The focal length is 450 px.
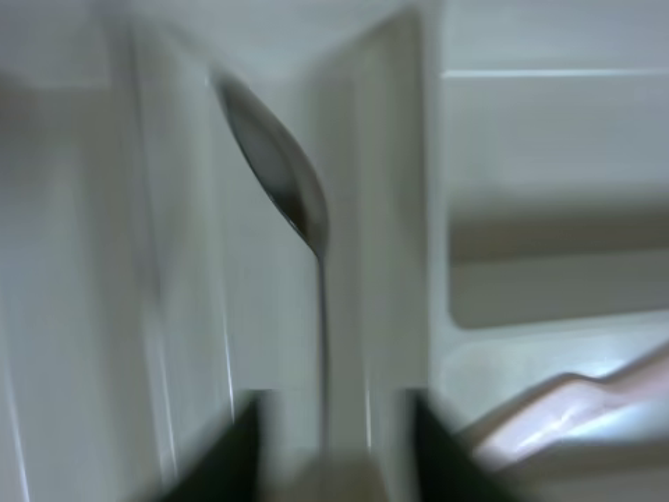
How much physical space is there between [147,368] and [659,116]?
23.0cm

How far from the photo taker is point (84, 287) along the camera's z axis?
0.546 ft

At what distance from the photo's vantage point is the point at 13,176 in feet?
0.52

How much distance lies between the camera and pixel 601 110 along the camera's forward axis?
0.595 feet

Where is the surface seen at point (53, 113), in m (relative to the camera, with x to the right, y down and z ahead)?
(-0.096, -0.047, 0.156)

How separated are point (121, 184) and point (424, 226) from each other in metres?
0.11

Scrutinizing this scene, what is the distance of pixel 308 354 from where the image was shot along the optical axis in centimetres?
17.9

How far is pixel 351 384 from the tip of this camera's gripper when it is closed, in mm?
89

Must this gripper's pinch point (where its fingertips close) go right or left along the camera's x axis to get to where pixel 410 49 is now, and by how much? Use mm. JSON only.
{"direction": "right", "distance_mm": 23}

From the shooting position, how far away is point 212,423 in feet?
0.58

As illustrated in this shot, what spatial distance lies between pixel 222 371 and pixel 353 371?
0.05m

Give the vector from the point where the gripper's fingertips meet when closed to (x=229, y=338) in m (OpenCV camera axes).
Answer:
(-0.040, -0.001, 0.078)

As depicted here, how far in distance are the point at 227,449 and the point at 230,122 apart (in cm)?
12.1

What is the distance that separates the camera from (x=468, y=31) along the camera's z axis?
0.16 m

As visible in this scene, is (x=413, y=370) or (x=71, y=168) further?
(x=413, y=370)

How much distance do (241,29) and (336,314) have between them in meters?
0.10

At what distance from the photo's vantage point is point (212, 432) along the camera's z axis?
17.8cm

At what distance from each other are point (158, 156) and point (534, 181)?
0.14m

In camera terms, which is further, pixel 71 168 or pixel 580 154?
pixel 580 154

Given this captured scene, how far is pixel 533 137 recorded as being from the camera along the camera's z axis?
179mm

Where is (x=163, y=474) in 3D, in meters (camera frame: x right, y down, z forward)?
(-0.068, 0.089, 0.180)

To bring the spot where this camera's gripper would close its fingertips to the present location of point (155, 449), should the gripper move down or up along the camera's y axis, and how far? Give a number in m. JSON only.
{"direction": "down", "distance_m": 0.044}

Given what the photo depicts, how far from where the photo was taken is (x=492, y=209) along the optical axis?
0.18m

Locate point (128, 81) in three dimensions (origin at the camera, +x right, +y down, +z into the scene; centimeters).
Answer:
(-6.8, -5.6, 15.0)
